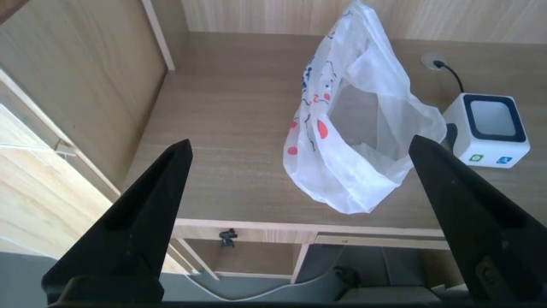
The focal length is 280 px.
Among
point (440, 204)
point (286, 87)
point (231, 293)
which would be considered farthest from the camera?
point (231, 293)

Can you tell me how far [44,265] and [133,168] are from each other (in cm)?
95.3

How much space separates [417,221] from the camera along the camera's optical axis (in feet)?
1.38

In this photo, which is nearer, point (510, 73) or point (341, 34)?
point (341, 34)

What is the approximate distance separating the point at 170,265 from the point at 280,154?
24.12 inches

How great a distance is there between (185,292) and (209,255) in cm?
25.8

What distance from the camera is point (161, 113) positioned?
20.86 inches

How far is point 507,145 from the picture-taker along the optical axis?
0.43 metres

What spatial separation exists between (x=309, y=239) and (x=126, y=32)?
470mm

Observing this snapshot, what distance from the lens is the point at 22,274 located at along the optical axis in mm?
1051

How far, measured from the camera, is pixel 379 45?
51.6cm

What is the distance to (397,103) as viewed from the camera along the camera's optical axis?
0.51m

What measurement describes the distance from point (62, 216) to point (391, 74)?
69.0 centimetres

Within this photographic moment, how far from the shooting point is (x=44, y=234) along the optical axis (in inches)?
27.68

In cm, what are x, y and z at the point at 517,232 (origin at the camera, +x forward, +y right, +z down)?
(7.5, 6.5, 1.9)

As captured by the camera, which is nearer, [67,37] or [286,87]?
[67,37]

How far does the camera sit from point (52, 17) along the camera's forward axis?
32.2 centimetres

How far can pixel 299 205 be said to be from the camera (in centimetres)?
43.2

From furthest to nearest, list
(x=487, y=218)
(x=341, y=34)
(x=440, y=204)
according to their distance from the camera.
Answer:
(x=341, y=34) → (x=440, y=204) → (x=487, y=218)

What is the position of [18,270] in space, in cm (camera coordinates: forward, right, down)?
(105.7, -93.2, 40.5)

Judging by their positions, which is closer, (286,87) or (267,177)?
(267,177)

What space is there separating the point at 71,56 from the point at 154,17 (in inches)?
7.59

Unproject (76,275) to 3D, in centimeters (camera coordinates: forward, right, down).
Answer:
(6.7, -4.5, 2.7)
